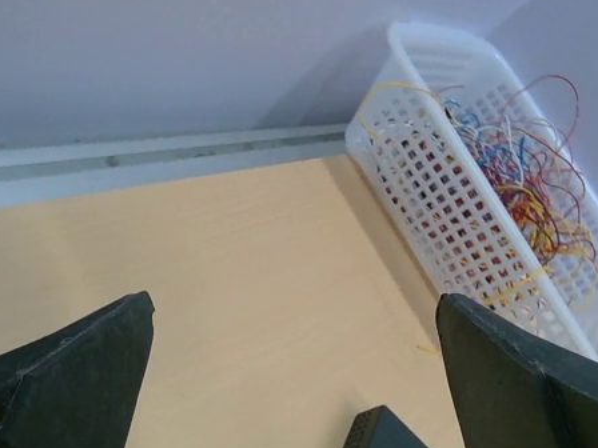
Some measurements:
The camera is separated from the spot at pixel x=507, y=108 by 57.2 centimeters.
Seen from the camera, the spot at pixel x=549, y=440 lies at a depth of 7.9 centimeters.
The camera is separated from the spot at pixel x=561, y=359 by 9.1 centimeters.
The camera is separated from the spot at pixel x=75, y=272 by 25.6 centimeters.
